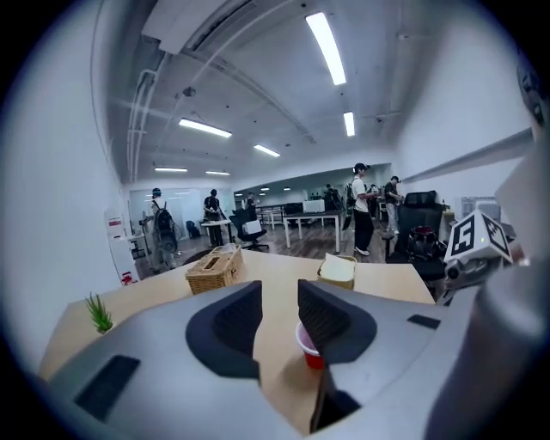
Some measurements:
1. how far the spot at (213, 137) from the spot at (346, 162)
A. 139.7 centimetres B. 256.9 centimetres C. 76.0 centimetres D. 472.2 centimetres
D
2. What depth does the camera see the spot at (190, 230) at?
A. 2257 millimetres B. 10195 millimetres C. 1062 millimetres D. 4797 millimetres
D
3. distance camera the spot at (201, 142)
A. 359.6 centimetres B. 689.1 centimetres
A
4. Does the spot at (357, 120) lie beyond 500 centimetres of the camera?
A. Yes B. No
B
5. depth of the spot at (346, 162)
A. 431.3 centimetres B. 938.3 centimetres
A
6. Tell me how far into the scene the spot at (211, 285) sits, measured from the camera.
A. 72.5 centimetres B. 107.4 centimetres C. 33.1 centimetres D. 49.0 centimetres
C
